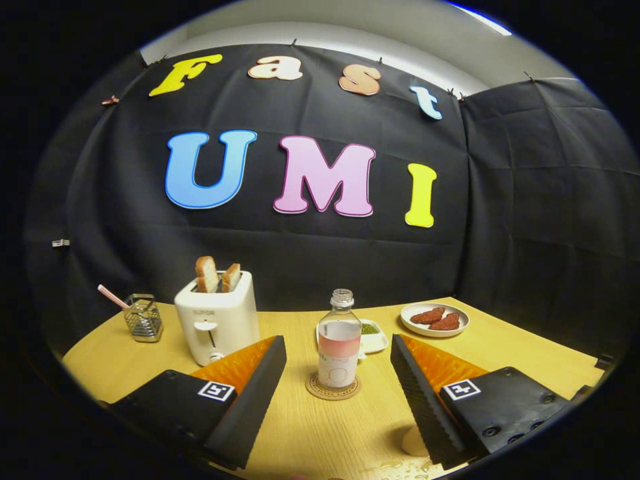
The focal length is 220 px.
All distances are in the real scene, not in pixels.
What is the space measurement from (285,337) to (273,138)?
65.6cm

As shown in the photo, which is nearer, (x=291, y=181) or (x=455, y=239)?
(x=291, y=181)

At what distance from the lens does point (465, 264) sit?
3.071 ft

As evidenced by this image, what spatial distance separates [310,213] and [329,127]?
372mm

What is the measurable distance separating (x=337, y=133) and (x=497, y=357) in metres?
0.893

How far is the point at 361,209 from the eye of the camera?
0.727 m

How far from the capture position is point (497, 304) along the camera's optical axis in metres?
0.761

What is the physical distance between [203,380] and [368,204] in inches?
28.89

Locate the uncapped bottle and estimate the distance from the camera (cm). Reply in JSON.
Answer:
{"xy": [339, 347], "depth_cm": 24.1}

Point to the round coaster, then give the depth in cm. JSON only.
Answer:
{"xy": [336, 395], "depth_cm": 25.3}

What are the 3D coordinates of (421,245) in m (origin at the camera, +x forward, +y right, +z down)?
(0.826, 0.411, 0.024)

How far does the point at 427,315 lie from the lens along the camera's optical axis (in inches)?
20.31

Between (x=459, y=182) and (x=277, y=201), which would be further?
(x=459, y=182)

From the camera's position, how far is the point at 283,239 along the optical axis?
2.144 ft

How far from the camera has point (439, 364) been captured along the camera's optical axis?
0.088 m

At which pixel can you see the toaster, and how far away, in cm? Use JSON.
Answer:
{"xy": [217, 323], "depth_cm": 27.8}

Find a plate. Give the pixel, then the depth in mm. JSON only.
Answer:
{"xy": [435, 319], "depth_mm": 488}

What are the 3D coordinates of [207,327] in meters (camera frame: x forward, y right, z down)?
(0.265, -0.170, 0.143)

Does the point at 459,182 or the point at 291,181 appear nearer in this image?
the point at 291,181

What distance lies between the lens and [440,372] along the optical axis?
7.9cm

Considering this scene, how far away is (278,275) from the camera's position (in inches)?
25.71
